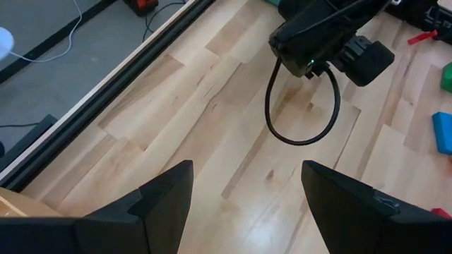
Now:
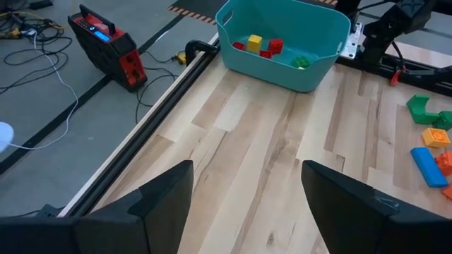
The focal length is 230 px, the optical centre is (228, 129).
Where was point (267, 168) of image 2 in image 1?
[278, 108]
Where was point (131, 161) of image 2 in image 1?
[137, 78]
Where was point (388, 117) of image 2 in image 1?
[418, 77]
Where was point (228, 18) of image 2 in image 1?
out of view
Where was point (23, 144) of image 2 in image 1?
[24, 55]
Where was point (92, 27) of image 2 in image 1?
out of view
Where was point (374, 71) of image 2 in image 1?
[416, 23]
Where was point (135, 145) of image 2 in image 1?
[143, 61]
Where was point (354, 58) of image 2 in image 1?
[399, 4]
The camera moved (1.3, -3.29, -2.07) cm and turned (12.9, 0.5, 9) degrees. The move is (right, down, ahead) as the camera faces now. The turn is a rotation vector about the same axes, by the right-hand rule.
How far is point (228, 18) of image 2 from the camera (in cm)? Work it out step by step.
In image 1: out of view, so can't triangulate
Estimated depth ≈ 55.1 cm
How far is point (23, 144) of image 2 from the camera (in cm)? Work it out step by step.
In image 1: (24, 55)
Lens distortion: small
Without the rotation = (24, 55) rotated by (-12.9, -0.5, -9) degrees = (22, 140)
Shift in y = 140 − 144 = -4 px, too small to triangulate
Estimated depth ≈ 138.4 cm
